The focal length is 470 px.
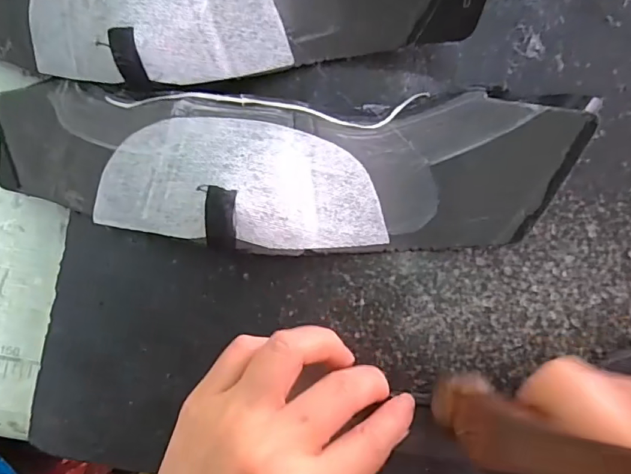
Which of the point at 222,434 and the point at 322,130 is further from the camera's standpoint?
the point at 322,130

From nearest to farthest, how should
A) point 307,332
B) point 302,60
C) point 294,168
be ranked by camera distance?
point 307,332 < point 294,168 < point 302,60

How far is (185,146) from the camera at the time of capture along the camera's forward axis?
22.5cm

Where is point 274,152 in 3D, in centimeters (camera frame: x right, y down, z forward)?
(-2.0, -4.1, 22.8)

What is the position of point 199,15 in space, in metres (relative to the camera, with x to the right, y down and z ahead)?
(-0.057, -0.108, 0.229)

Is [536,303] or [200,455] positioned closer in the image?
[200,455]

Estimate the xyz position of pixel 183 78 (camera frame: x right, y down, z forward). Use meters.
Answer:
(-0.068, -0.081, 0.240)

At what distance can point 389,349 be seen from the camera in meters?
0.24

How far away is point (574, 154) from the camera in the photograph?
0.728 feet

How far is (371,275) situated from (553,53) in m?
0.15

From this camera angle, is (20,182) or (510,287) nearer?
(510,287)

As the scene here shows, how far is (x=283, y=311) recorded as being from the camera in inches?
9.70

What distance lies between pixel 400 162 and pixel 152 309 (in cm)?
15.2

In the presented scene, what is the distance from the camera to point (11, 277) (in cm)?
28.6

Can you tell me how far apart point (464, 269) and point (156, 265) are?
0.16 metres

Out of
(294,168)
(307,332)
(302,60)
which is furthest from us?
(302,60)

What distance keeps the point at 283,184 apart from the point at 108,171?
0.316 ft

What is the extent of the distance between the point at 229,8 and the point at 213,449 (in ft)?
0.66

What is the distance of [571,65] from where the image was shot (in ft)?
0.84

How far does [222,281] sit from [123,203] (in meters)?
0.07

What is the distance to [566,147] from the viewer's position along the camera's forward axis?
0.22 meters

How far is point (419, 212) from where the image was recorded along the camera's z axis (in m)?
0.24

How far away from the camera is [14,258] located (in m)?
0.29
